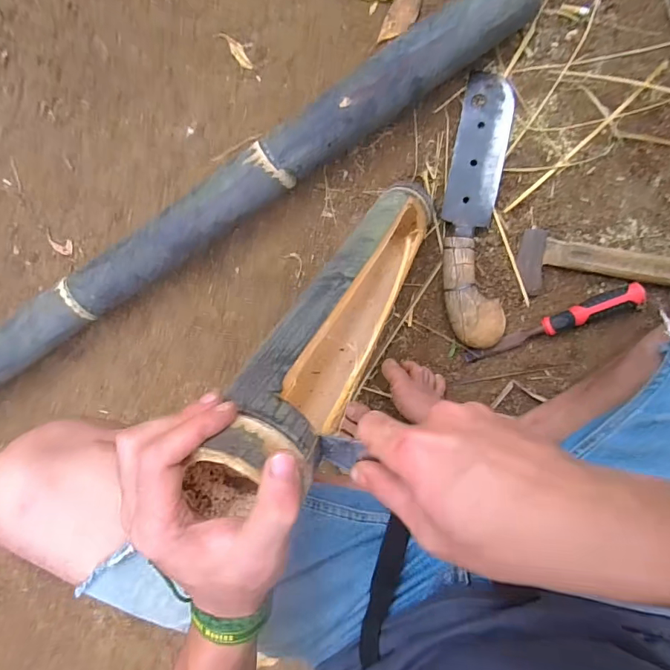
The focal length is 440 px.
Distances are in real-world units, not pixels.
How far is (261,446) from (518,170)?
56.1cm

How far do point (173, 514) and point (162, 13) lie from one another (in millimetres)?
826

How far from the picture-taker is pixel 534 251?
594mm

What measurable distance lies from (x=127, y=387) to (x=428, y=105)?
0.67 metres

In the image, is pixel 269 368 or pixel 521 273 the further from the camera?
pixel 521 273

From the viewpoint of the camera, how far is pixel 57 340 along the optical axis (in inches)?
29.05

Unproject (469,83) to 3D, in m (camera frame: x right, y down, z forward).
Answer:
(0.192, -0.358, 0.621)

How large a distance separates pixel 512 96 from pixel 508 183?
11.9 cm

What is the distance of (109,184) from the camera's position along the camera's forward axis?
74.9 centimetres

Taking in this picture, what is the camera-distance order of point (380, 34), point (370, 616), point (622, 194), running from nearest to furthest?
point (370, 616), point (622, 194), point (380, 34)

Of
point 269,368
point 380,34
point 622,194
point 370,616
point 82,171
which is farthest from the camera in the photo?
point 82,171

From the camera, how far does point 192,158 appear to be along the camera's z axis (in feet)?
2.36

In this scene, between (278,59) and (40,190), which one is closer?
(278,59)

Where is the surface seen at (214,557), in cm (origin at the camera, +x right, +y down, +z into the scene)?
(-6.3, 11.7, 22.8)

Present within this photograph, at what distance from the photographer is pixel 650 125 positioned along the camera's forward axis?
570 mm

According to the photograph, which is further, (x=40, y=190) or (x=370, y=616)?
(x=40, y=190)

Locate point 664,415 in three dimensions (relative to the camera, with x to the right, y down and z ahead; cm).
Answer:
(27.2, 6.7, 35.8)

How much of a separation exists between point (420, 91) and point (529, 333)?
364 millimetres

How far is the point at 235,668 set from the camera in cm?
27.0

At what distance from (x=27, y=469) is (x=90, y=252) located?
1.635ft

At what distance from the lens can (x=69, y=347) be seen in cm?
78.4

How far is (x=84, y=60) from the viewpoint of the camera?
75.6 cm

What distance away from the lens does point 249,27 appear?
0.69m
